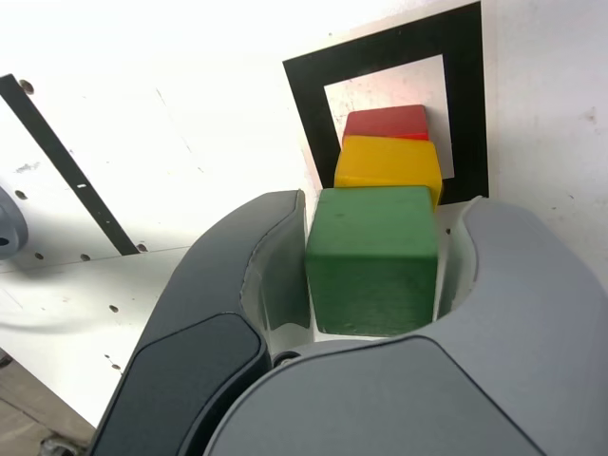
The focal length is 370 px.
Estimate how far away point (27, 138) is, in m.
0.26
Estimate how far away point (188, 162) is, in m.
0.25
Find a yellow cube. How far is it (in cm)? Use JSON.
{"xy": [370, 161], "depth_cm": 15.1}
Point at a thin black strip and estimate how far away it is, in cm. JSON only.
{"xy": [17, 104], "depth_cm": 24.5}
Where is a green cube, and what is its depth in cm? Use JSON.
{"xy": [372, 241], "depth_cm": 11.2}
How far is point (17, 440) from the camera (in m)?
2.44
